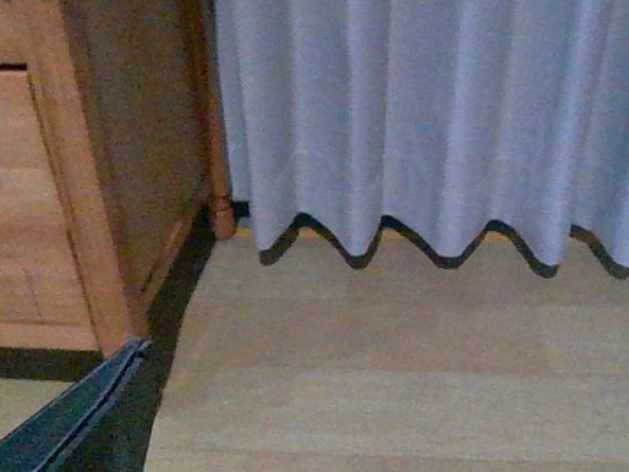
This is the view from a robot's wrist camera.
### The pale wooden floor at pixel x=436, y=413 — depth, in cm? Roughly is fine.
About 79 cm

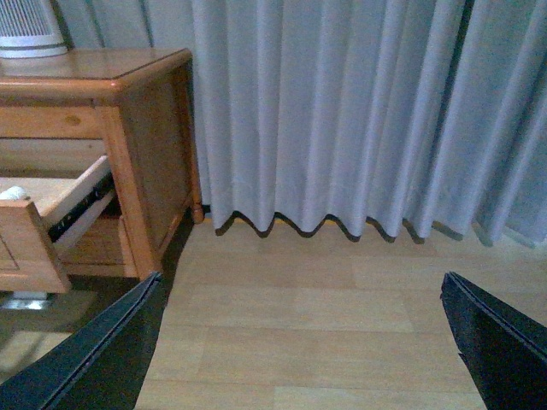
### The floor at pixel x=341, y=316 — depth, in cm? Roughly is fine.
About 78 cm

